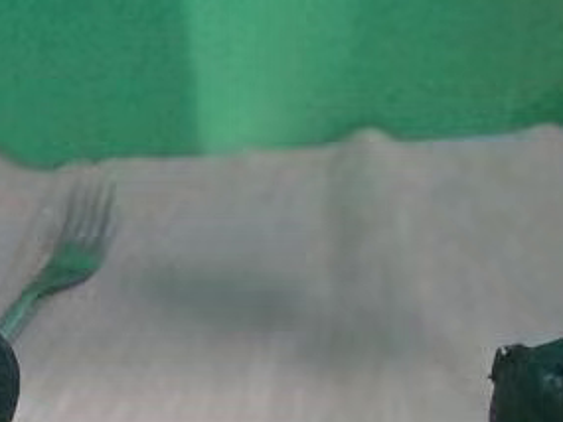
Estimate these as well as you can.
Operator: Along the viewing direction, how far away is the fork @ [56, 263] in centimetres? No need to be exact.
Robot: about 34 cm
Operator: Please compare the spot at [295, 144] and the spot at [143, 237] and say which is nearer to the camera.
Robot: the spot at [143, 237]
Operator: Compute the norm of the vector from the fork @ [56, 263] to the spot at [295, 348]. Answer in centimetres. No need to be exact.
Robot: about 12 cm
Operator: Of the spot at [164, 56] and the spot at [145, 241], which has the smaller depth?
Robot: the spot at [145, 241]
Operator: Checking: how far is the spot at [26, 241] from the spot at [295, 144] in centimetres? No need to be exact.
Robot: about 16 cm
